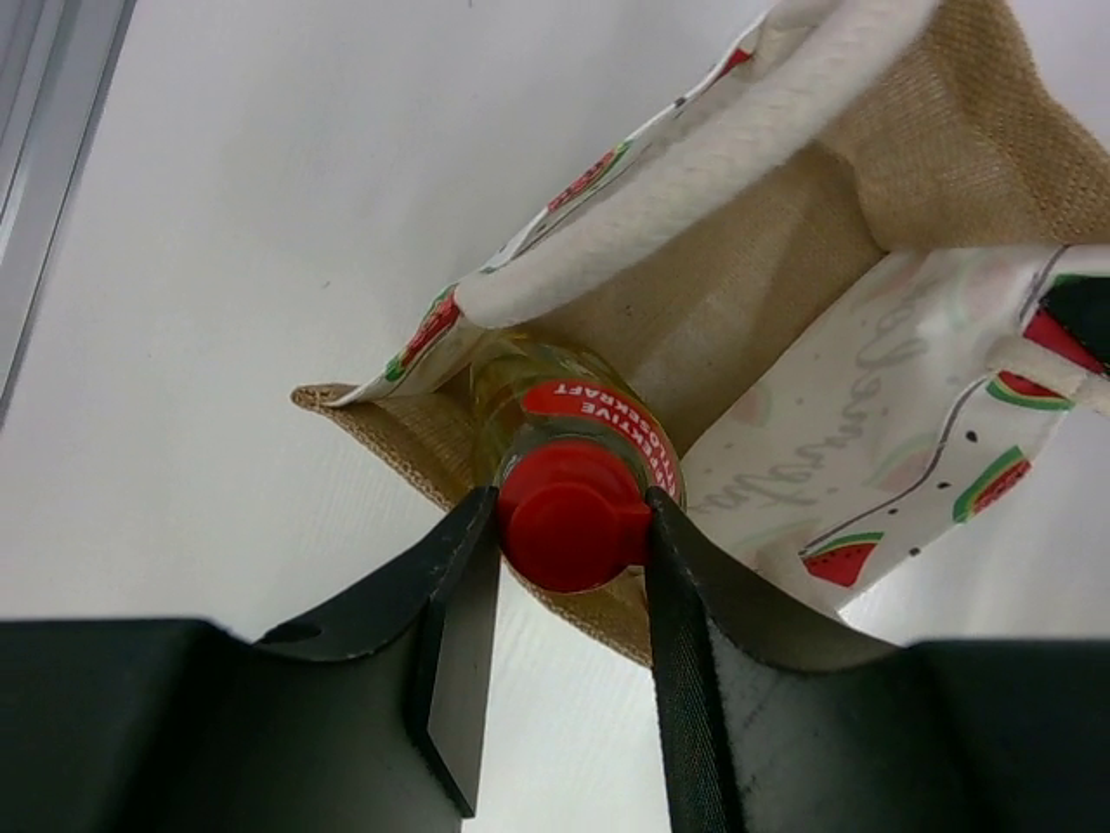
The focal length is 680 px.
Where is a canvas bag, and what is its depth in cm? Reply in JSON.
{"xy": [873, 129], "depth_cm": 24.5}
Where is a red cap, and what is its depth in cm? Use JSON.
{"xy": [573, 511], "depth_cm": 12.7}
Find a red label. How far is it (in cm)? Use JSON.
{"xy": [573, 398], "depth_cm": 17.1}
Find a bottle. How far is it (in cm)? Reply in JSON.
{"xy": [573, 450], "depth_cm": 13.3}
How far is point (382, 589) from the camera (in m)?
0.090
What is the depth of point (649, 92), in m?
0.326
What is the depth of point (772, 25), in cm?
17.4
